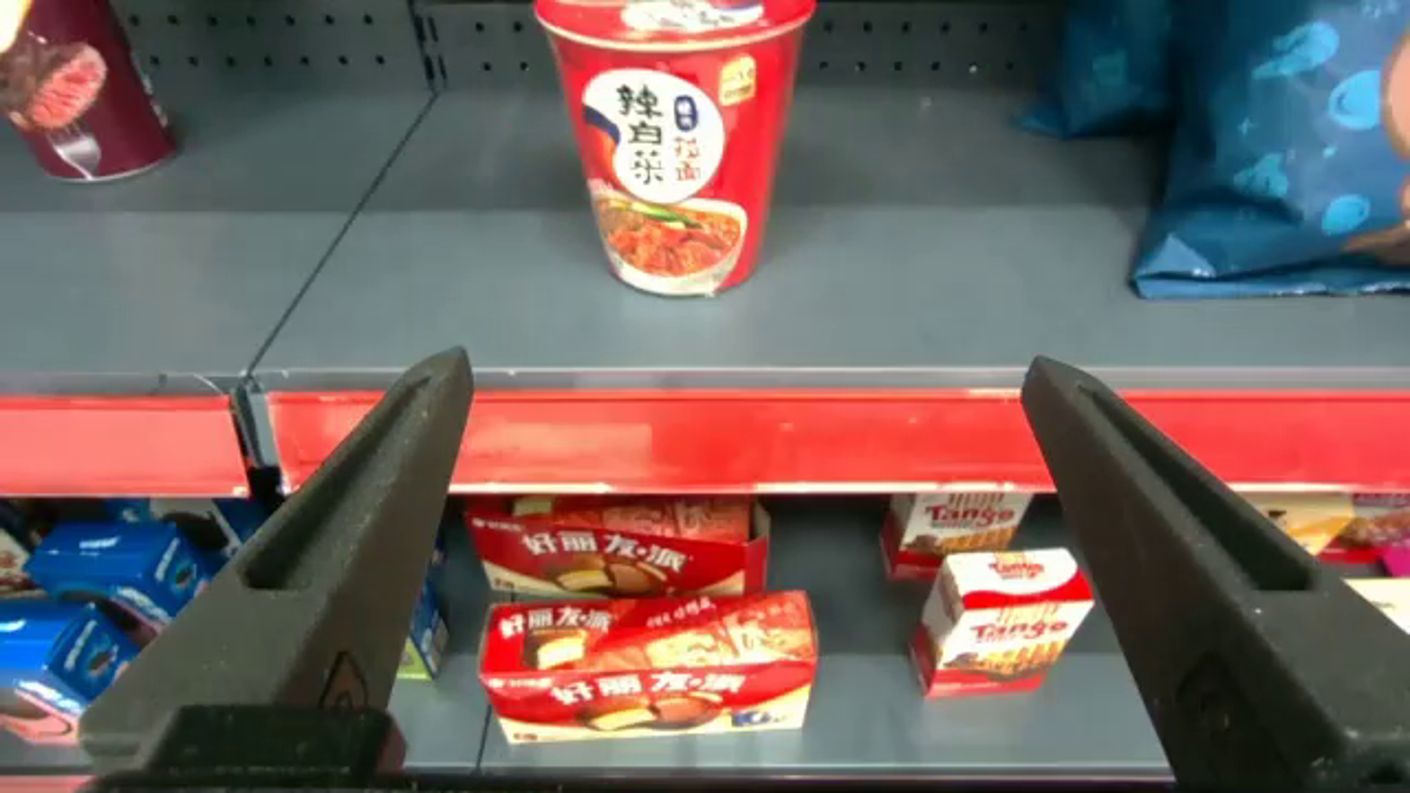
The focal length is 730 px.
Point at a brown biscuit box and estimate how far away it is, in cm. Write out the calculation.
Pixel: (580, 547)
Edges: (476, 546), (767, 546)
Apparent span = 767 − 476 = 291 px
Real span ≈ 24.9 cm
Depth = focal length × real span ÷ apparent span = 730 × 24.9 ÷ 291 = 62.5 cm
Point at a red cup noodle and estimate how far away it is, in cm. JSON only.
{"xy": [677, 67], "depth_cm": 23.7}
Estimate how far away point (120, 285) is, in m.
0.321
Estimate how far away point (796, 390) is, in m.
0.273
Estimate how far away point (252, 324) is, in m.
0.299
